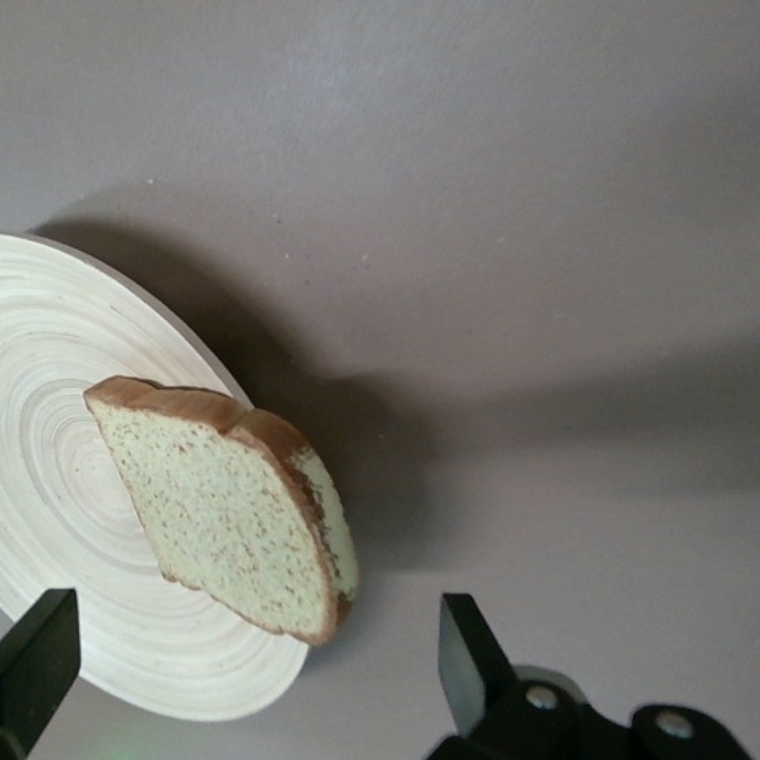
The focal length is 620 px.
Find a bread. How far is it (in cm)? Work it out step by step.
Pixel: (230, 507)
Edge pixels: (184, 387), (297, 638)
Size in pixels = √((297 - 184)² + (638 - 387)²) = 275 px
Real size ≈ 11.6 cm
Distance from the camera = focal length · real size / size in pixels = 620 · 11.6 / 275 = 26.2 cm
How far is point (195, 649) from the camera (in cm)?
35.5
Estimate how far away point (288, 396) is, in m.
0.29
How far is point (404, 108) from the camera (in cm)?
21.1
